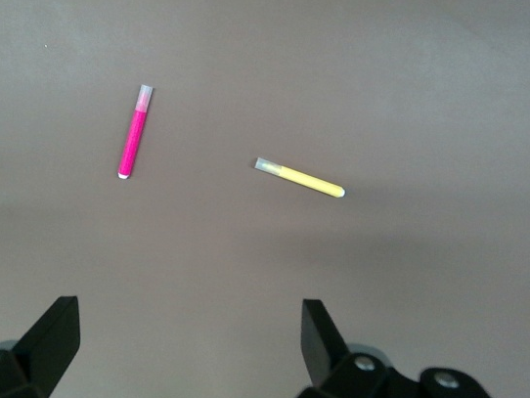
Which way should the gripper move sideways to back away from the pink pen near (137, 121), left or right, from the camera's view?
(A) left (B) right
(B)
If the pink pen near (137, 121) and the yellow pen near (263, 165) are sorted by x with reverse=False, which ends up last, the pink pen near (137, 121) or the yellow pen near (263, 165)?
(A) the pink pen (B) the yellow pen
(B)
